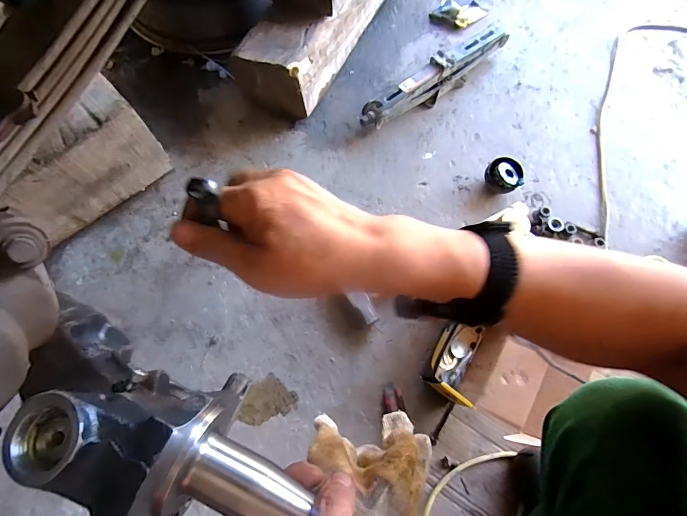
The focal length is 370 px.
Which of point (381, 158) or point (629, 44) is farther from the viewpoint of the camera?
point (629, 44)

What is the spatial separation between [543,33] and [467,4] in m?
0.207

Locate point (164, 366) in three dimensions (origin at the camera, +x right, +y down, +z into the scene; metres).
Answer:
(-0.298, 0.181, 0.617)

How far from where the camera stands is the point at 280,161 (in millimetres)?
783

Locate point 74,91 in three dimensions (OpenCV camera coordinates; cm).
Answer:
(-28.1, -17.4, 38.5)

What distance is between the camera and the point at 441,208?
746mm

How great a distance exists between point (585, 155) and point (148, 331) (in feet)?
3.084

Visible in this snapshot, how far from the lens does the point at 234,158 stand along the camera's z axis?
2.552ft

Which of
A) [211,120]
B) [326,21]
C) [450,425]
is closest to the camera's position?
[450,425]

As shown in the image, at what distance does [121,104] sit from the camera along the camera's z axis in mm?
574

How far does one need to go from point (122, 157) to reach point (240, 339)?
373 mm

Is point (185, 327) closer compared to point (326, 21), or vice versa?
point (185, 327)

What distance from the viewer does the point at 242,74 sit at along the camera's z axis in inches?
28.56

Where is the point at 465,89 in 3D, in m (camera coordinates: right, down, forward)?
(0.282, -0.388, 0.852)

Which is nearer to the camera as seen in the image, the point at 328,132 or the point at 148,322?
the point at 148,322

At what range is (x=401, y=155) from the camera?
78.7 centimetres

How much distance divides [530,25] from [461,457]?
1.011 m

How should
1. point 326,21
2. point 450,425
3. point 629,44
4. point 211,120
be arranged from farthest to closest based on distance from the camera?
point 629,44 > point 211,120 > point 326,21 > point 450,425

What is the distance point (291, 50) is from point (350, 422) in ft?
2.197

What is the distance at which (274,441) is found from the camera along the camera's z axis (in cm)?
57.8

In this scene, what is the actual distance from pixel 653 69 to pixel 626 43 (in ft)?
0.299

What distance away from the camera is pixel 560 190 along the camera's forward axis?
2.510ft

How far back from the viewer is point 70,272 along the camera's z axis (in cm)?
67.1
